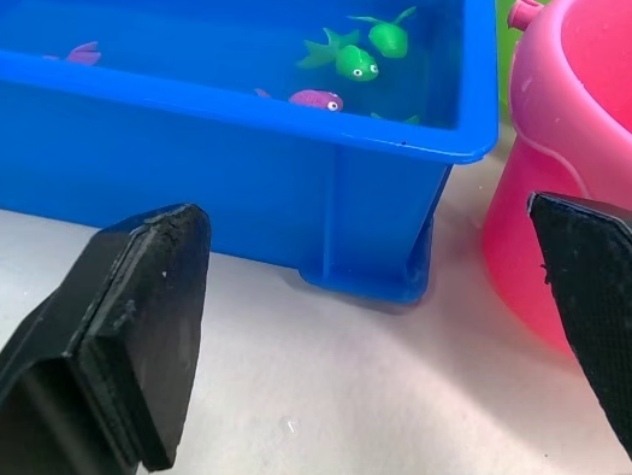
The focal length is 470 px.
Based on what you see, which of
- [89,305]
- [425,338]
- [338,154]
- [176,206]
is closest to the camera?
[89,305]

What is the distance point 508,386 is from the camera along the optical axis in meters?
0.16

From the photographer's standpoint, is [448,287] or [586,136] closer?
[586,136]

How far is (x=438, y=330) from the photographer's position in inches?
6.92

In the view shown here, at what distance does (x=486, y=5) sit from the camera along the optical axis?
0.15m

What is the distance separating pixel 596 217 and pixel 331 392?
0.11 metres

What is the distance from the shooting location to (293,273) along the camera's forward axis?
18.8 centimetres

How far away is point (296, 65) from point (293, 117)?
4.98 inches

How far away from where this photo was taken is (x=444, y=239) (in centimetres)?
20.1

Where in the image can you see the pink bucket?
(620, 100)

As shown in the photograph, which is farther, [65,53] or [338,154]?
[65,53]

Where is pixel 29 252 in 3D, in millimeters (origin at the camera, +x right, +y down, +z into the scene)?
(-110, 6, 182)

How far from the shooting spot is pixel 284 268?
0.619 feet

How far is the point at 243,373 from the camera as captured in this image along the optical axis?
0.538ft

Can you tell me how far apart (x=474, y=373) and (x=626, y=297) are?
108mm

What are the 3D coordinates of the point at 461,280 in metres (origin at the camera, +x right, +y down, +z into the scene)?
(0.059, 0.017, 0.189)

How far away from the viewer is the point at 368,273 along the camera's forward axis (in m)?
0.17
